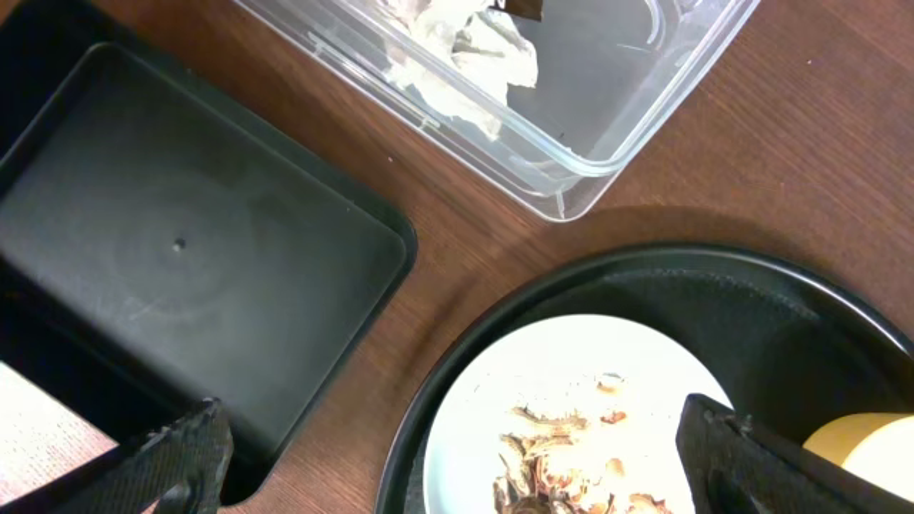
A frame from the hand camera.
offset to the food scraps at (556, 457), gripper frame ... right by 58mm, down by 154mm, forward by 123mm
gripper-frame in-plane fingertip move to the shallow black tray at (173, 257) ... left by 181mm, down by 56mm
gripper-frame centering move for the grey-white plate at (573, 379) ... right by 70mm, down by 117mm
